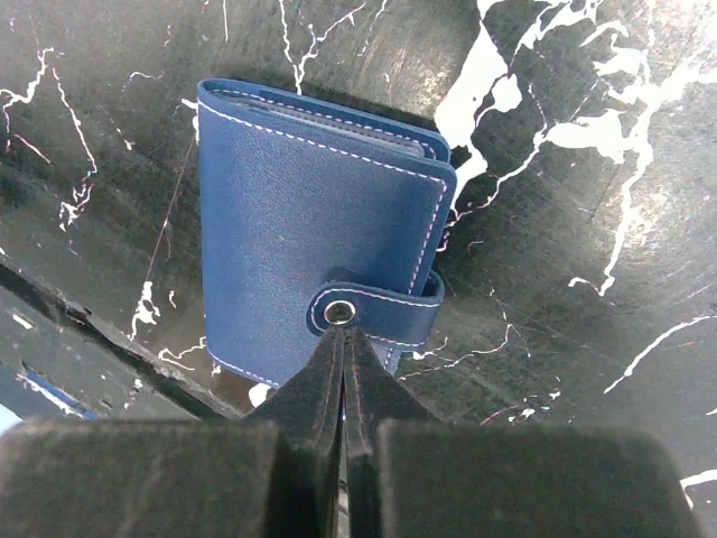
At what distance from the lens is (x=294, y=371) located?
175 millimetres

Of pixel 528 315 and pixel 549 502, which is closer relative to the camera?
pixel 549 502

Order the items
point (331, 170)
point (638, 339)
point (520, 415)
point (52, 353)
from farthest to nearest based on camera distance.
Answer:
point (52, 353) > point (520, 415) > point (638, 339) > point (331, 170)

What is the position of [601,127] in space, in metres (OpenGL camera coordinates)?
(0.059, 0.035, -0.119)

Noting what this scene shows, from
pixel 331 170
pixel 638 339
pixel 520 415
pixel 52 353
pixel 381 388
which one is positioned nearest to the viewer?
pixel 381 388

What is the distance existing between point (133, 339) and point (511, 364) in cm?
17.4

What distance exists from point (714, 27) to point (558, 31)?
30mm

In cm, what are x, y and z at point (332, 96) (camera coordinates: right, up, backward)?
(-0.7, 4.8, -13.7)

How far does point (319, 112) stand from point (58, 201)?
130 mm

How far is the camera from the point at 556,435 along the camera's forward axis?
0.033 metres

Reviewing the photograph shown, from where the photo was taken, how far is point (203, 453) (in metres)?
0.032

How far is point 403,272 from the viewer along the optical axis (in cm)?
13.5

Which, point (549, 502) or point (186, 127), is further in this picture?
point (186, 127)

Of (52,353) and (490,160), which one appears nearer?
(490,160)

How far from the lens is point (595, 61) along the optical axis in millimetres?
112

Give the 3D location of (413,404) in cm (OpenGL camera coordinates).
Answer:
(1.0, -2.4, -8.5)

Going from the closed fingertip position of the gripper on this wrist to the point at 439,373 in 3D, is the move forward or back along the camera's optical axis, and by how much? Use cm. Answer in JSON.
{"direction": "forward", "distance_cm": 3.1}

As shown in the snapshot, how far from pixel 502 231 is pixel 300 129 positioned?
0.064 m

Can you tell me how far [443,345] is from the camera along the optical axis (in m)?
0.172

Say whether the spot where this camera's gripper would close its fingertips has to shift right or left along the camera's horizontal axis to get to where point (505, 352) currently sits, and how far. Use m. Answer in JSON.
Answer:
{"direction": "right", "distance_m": 0.060}

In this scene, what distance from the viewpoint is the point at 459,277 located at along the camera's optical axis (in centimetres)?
15.5

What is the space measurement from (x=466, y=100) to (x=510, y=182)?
0.99 inches

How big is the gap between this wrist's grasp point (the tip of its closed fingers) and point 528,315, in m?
0.064

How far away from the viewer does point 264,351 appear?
0.171 m

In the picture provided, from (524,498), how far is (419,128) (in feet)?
0.371

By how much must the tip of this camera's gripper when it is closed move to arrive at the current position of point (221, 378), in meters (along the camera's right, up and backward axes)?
(-0.054, -0.032, -0.076)

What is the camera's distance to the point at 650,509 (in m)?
0.030
